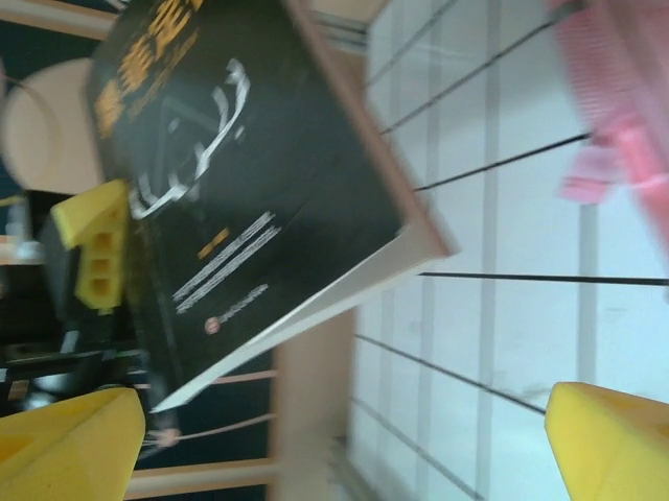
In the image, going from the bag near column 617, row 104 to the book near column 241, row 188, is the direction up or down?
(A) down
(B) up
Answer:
(A)
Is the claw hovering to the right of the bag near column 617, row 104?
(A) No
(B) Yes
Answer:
(A)
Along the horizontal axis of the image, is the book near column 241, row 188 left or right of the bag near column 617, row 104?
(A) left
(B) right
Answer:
(A)
